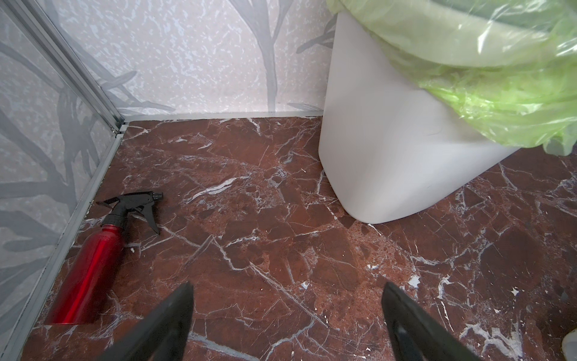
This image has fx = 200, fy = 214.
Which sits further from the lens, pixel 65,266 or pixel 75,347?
pixel 65,266

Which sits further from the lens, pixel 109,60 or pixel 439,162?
pixel 109,60

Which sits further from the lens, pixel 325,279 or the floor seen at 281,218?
floor seen at 281,218

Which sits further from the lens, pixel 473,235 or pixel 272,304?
pixel 473,235

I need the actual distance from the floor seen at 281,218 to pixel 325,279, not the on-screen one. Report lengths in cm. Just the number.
11.8

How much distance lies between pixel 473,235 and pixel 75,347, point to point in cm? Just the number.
62.6

